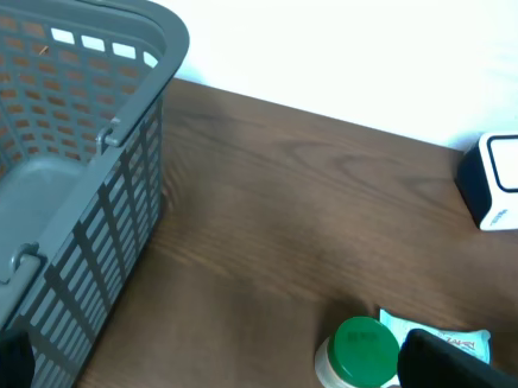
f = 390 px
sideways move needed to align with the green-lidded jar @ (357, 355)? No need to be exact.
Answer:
It comes to 14 centimeters to the right.
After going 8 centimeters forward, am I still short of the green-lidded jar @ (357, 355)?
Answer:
yes
